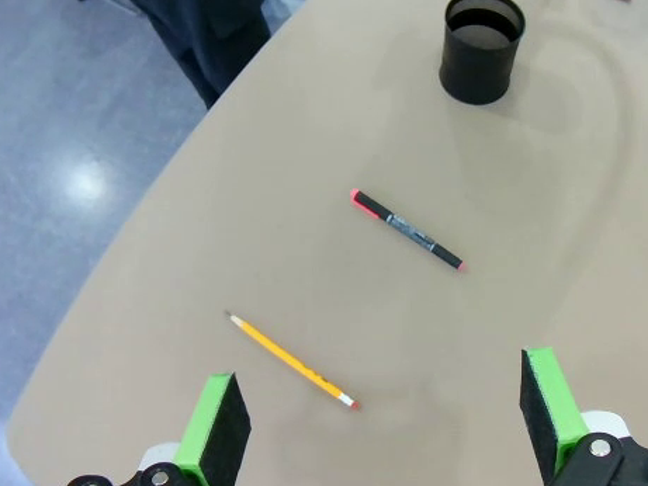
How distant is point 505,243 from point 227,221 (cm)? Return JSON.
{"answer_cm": 29.1}
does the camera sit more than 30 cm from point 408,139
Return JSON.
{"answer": true}
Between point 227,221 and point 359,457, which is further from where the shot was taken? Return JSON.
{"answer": "point 227,221"}
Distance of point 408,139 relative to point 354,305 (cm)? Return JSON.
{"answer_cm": 18.8}
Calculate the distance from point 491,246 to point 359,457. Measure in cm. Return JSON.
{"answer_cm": 24.2}
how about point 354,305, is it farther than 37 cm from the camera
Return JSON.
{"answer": true}
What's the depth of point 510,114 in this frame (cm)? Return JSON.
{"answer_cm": 52.8}
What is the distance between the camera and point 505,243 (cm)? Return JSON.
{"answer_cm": 48.6}
